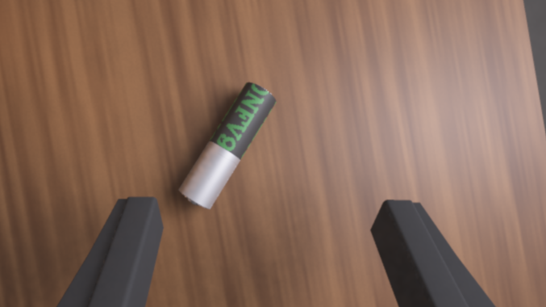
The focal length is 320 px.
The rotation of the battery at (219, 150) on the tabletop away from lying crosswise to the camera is 58°.
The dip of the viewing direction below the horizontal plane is 78°.
